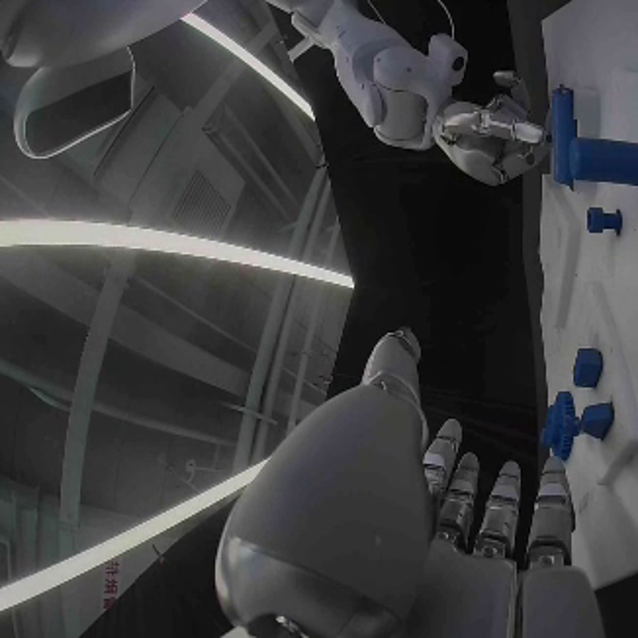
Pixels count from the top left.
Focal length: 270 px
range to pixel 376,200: 1.46 m
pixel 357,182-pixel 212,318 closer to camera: pixel 357,182
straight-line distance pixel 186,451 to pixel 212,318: 1.03 m
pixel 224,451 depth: 2.48 m
